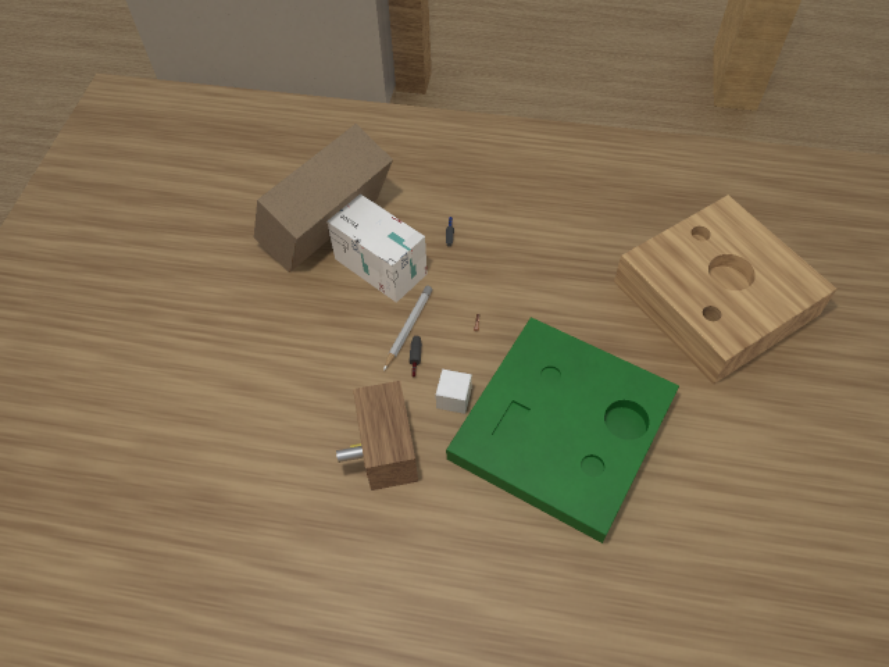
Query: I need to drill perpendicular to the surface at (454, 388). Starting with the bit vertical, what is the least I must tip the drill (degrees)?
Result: 0
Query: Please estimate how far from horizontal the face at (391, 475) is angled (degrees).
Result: 90
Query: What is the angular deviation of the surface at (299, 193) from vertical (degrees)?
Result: 68
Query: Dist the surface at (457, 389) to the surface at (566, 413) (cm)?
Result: 9
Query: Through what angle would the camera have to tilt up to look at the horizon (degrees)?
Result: 57
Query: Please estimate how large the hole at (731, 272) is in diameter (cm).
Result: 4
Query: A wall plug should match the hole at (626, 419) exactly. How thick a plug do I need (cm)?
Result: 4
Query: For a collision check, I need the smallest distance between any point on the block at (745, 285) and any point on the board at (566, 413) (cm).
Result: 3
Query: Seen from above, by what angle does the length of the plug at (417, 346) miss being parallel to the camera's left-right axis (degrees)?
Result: 87
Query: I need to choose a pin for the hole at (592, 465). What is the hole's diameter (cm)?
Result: 2
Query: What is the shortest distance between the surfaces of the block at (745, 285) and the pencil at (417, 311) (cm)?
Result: 17
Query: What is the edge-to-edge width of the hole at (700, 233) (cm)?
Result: 2
